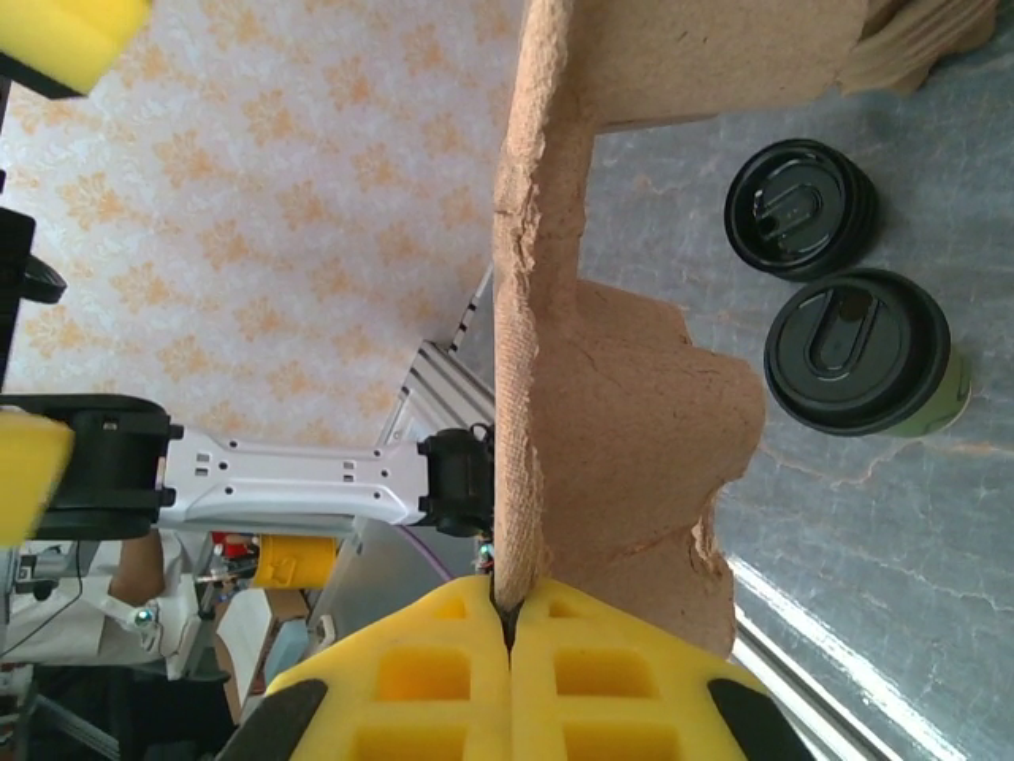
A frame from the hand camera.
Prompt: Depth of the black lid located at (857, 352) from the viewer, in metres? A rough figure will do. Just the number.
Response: 0.31

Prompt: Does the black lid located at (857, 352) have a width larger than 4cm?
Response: yes

